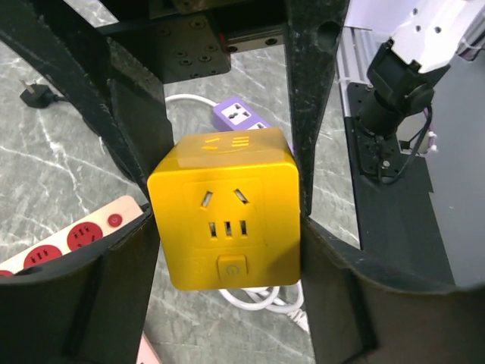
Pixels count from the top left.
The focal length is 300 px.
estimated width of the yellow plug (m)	0.058
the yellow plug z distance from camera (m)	0.114
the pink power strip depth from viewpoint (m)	0.346
